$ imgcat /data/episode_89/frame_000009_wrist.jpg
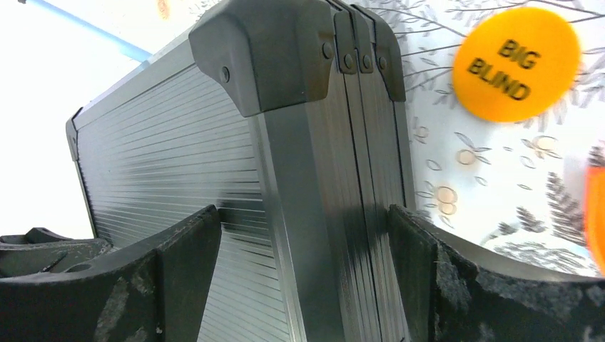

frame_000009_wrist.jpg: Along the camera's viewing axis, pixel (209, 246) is 13.0 cm out.
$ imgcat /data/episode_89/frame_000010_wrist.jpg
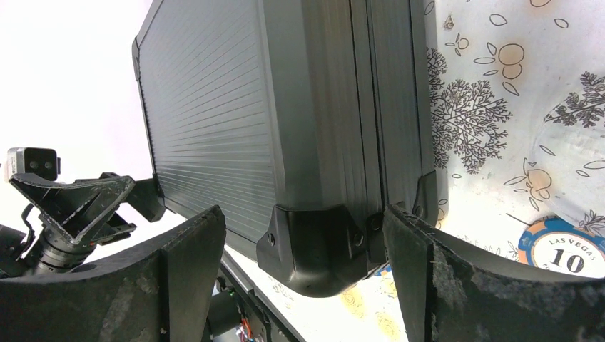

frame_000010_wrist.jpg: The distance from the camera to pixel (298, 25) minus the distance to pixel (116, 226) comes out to -26.0 cm.
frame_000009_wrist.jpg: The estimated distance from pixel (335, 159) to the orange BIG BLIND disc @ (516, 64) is 9.6 cm.
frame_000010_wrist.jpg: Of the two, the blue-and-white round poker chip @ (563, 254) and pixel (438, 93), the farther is pixel (438, 93).
